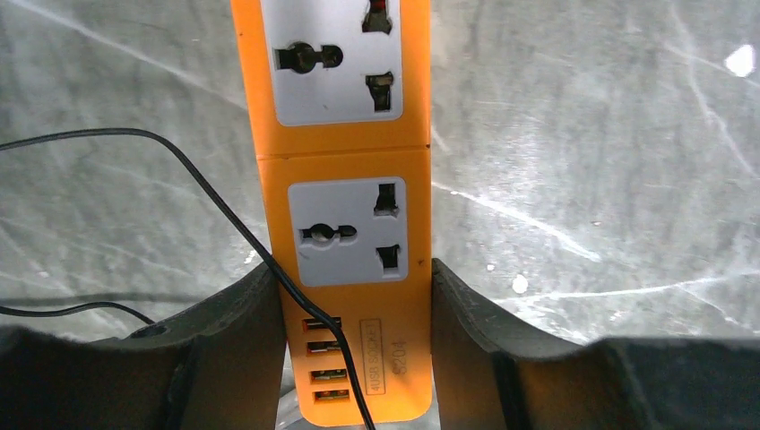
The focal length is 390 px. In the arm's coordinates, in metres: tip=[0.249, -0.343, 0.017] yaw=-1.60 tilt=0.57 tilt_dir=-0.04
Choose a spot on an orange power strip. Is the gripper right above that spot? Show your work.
Orange power strip: at (336, 54)
Where the gripper would land: (363, 262)
Gap right in the image ≈ -0.005 m
Gap up in the image ≈ 0.073 m
Image right, in the arm's axes = (cos(yaw), sin(yaw)) = (cos(-1.60), sin(-1.60)) = (-0.029, -1.000)
Image up, in the arm's axes = (-sin(yaw), cos(yaw)) = (1.000, -0.029)
Move = gap right × image right + gap up × image up = -0.005 × (-0.029, -1.000) + 0.073 × (1.000, -0.029) = (0.073, 0.003) m
New position = tip + move = (0.249, -0.343) + (0.073, 0.003) = (0.322, -0.340) m
Length of the move = √(0.073² + 0.003²) = 0.073 m
Lined up (within 0.02 m)? 0.073 ≥ 0.02, so no
